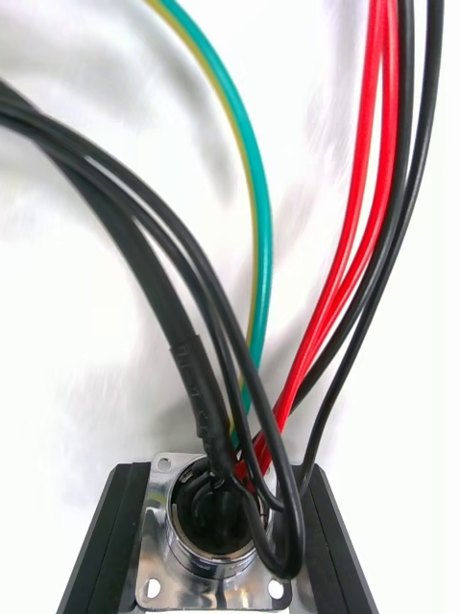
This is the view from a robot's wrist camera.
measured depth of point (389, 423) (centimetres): 8.9
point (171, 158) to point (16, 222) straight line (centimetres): 3.6
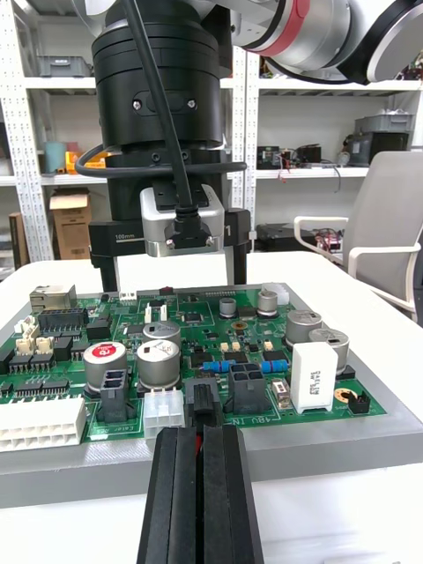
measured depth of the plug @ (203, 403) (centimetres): 11.9
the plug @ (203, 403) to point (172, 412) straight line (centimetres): 1.1
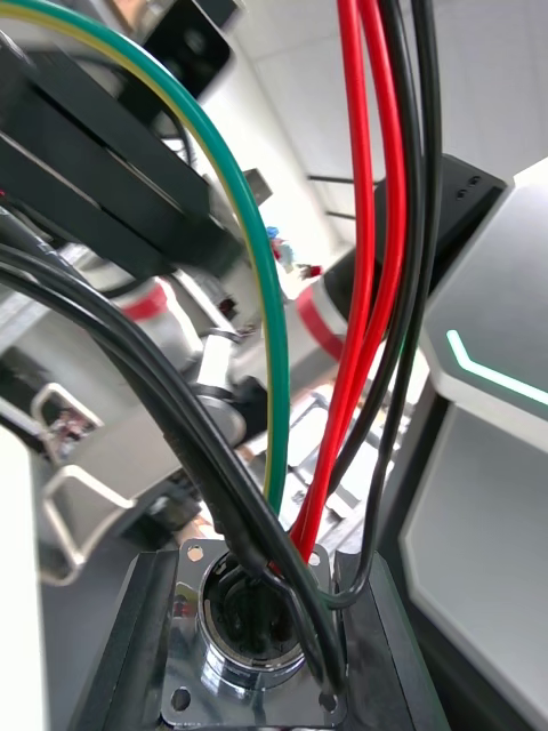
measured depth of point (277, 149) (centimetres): 303.8
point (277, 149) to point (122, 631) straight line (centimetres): 332.2
